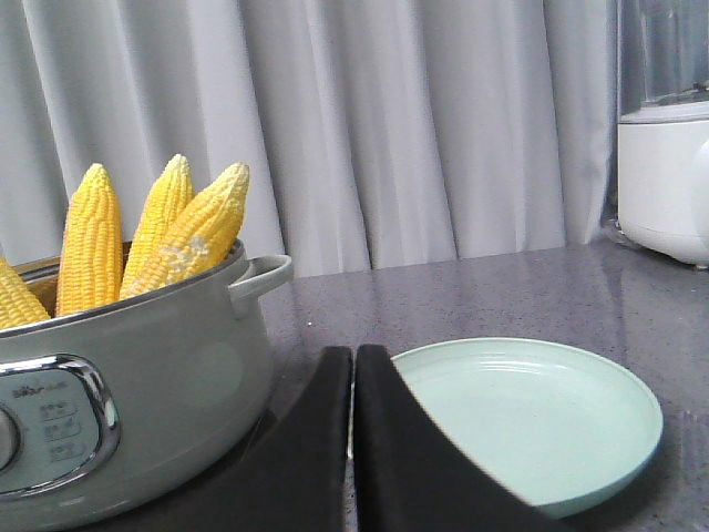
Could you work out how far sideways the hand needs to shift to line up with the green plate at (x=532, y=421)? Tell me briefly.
Approximately 118 mm to the right.
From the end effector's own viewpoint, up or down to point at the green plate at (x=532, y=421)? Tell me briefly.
The answer is down.
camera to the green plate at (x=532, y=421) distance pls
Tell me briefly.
I'd say 365 mm.
